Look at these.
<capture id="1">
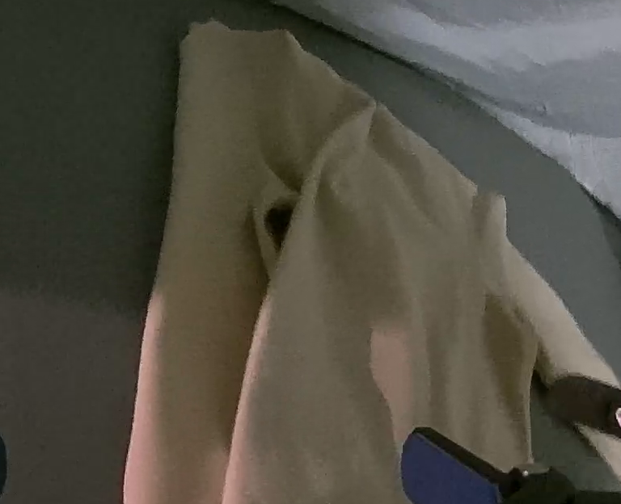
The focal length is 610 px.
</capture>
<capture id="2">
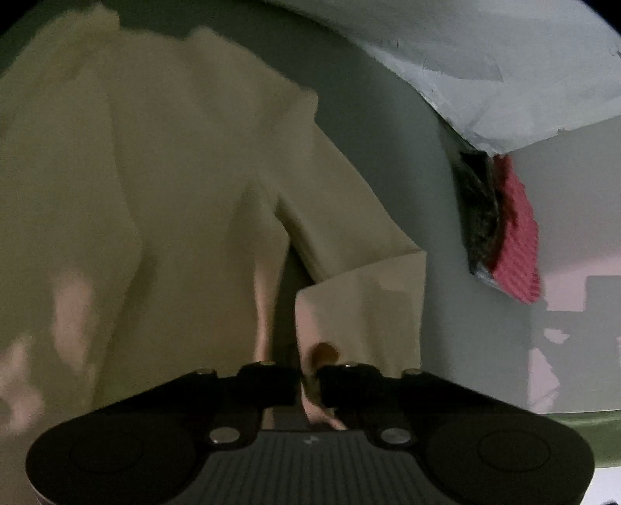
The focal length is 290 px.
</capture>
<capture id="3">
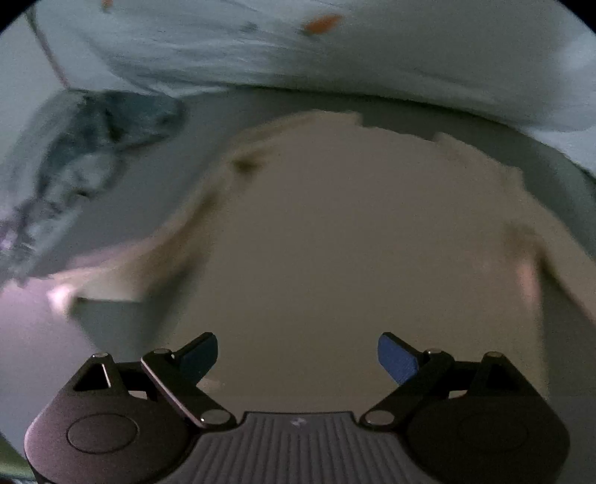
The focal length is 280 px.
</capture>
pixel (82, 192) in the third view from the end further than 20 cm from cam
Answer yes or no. Yes
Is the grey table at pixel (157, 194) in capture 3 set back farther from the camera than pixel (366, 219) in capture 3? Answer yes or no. Yes
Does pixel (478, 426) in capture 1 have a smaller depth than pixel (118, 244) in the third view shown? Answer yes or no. No
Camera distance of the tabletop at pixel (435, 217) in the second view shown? 35.6 cm
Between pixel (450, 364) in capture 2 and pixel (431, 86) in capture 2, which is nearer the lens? Pixel (450, 364) in capture 2
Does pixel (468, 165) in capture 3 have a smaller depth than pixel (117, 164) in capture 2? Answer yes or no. No
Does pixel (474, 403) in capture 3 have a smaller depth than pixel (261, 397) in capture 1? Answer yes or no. Yes
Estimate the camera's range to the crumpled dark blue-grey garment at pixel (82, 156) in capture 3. 31.2 cm
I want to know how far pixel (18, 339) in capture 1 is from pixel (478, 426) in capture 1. 26.8 cm
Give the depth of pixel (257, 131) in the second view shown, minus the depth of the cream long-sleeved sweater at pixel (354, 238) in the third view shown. -3.4 cm
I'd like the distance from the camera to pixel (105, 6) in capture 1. 39.0 cm
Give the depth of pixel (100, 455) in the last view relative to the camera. 3.6 cm
